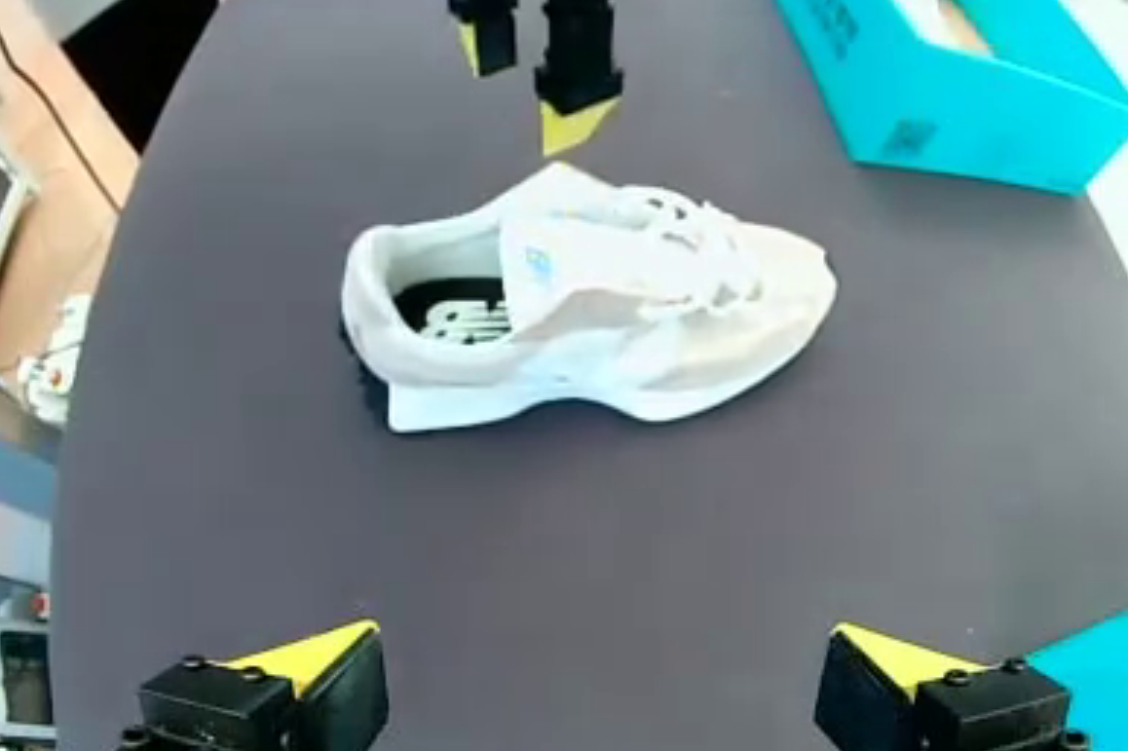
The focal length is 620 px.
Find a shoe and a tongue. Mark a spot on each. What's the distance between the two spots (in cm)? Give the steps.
Shoe: pixel (635, 299), depth: about 29.0 cm
Tongue: pixel (556, 255), depth: about 29.6 cm
Gap in the image plane: about 4.5 cm
Depth gap = 29.6 - 29.0 = 0.6 cm
Total distance = sqrt(gap in the image plane^2 + depth gap^2) = sqrt(4.5^2 + 0.6^2) = 4.5 cm
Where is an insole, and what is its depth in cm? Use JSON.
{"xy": [454, 308], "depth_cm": 33.7}
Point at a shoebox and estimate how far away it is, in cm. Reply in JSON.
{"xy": [1018, 103], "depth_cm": 37.8}
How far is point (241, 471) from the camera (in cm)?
33.9
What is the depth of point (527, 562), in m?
0.337
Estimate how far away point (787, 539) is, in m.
0.352
